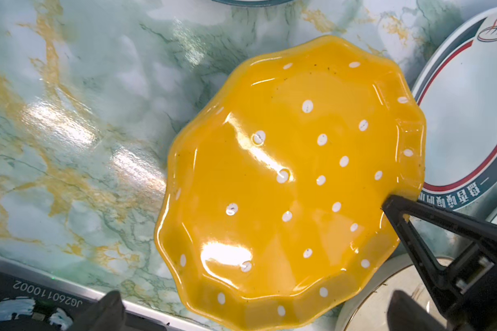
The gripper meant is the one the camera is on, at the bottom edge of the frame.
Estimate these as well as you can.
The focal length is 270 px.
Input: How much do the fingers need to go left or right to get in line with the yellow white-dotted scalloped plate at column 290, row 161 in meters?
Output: 0.029 m right.
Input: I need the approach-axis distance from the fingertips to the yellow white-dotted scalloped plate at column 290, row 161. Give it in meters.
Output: Approximately 0.107 m.
